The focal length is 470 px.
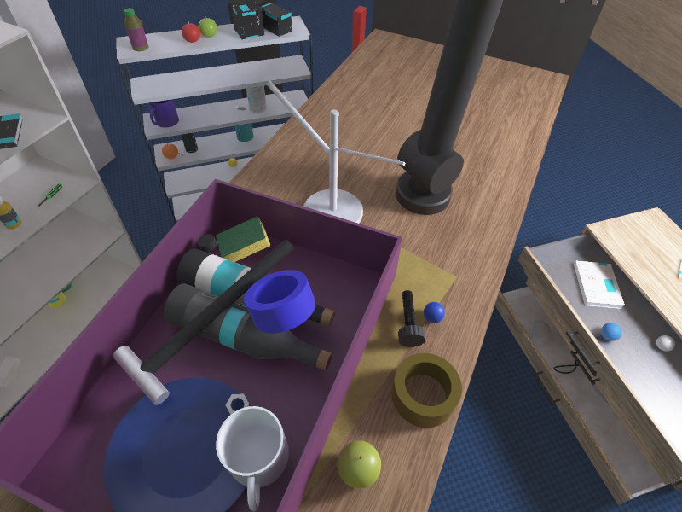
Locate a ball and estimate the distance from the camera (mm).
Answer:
[434, 312], 866 mm

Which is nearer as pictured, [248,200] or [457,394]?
[457,394]

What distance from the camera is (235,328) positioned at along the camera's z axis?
79.3 cm

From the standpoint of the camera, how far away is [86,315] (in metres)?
1.895

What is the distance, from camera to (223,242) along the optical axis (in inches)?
36.31

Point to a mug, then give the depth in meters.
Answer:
(252, 450), 0.712 meters

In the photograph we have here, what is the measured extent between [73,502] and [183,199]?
1.791 meters

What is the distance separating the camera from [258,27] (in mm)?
1711

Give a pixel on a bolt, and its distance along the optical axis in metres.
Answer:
(410,331), 0.827 metres

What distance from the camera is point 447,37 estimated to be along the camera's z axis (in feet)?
2.744

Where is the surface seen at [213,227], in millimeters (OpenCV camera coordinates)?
(-271, -61, 1000)

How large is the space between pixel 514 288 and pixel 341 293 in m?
1.341

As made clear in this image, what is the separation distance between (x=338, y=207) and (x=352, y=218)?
0.045m

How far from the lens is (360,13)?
2203 millimetres

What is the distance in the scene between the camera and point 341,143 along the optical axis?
1.235 metres

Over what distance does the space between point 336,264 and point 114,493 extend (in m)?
0.540

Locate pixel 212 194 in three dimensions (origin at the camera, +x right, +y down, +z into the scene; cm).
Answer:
(-26.0, -12.4, 95.6)

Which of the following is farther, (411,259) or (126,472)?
(411,259)

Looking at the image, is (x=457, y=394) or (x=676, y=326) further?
(x=676, y=326)

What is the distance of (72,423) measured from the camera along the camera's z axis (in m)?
0.756
